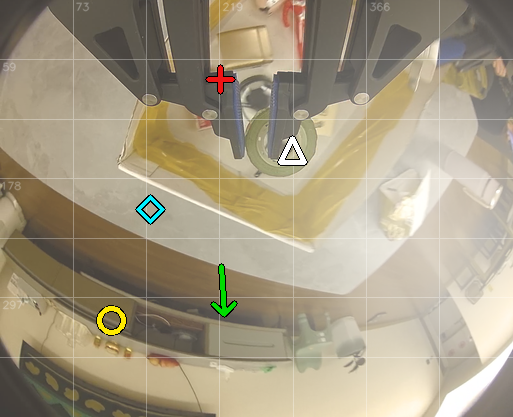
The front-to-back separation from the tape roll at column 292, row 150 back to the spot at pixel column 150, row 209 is seventeen centimetres.
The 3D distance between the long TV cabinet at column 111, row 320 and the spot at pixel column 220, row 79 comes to one hundred twenty-seven centimetres.
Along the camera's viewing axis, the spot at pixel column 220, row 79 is six centimetres out.
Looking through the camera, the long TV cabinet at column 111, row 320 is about seventy-four centimetres away.
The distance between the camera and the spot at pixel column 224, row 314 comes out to one hundred forty-two centimetres.
